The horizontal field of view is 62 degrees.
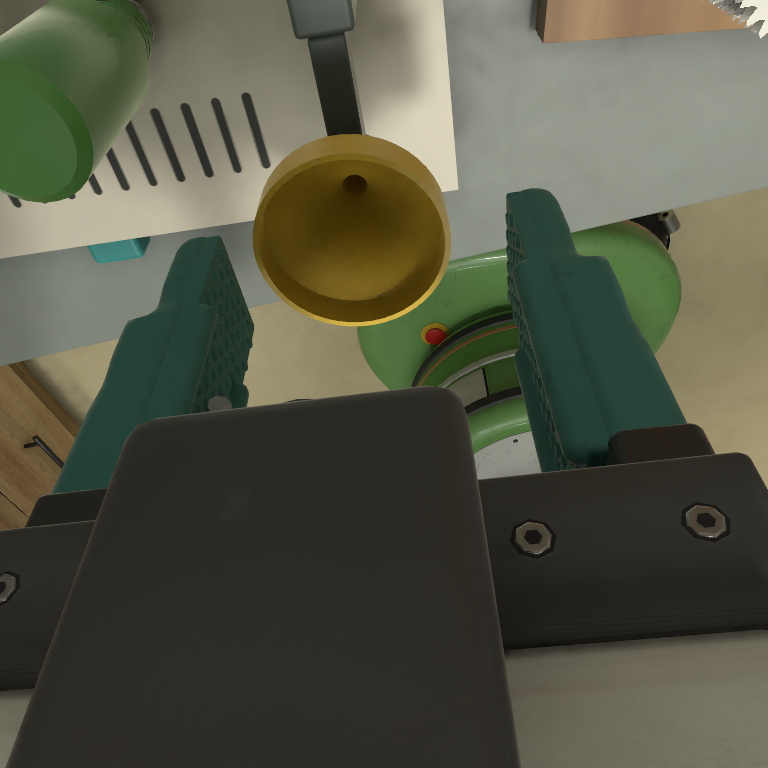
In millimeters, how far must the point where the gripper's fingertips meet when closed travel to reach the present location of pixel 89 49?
97

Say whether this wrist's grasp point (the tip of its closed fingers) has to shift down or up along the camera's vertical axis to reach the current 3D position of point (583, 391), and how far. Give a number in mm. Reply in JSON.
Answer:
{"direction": "down", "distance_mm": 30}

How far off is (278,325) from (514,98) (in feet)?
3.740

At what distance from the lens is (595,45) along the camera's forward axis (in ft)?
0.909

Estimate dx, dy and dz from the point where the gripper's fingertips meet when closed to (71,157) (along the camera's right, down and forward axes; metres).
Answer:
(-0.075, -0.028, 0.005)

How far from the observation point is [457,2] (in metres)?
0.265

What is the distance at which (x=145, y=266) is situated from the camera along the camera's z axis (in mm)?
351

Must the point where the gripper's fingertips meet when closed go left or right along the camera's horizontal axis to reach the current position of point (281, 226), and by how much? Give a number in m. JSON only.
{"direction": "left", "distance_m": 0.026}

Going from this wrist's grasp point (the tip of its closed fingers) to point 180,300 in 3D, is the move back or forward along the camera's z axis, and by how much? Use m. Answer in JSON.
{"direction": "back", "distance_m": 0.025}

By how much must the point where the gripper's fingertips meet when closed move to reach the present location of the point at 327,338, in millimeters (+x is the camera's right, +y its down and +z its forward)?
(-121, -72, 1266)

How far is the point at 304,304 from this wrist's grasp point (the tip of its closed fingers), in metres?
0.036

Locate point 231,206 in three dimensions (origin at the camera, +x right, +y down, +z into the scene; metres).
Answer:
(-0.066, -0.077, 0.280)

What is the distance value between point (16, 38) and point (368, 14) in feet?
0.393

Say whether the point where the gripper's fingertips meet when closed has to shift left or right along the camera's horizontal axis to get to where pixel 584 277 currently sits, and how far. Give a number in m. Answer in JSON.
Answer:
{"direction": "right", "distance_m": 0.039}

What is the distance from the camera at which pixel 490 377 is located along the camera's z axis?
0.938 metres

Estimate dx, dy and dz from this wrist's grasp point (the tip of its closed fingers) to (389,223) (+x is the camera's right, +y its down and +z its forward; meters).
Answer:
(0.005, -0.019, 0.037)

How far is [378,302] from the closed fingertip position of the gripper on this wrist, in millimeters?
36

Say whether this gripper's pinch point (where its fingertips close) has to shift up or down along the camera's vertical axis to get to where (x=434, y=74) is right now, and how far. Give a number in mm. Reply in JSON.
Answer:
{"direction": "up", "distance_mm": 88}

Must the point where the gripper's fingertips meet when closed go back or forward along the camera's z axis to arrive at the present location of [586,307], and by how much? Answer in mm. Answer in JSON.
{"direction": "back", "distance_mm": 46}
